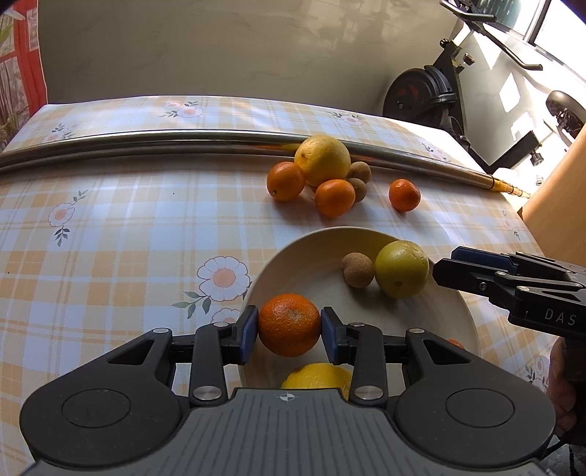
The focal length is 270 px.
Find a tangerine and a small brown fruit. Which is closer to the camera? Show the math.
Tangerine: pixel (289, 324), depth: about 13.5 cm
Small brown fruit: pixel (358, 269), depth: about 20.7 cm
Compare the depths: 13.5 < 20.7
Closer: tangerine
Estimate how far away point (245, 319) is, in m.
0.125
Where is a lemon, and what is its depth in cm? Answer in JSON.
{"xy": [319, 375], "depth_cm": 13.1}
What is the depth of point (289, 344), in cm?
13.4
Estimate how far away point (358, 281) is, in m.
0.209
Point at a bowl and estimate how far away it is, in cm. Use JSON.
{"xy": [465, 315], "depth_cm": 20.1}
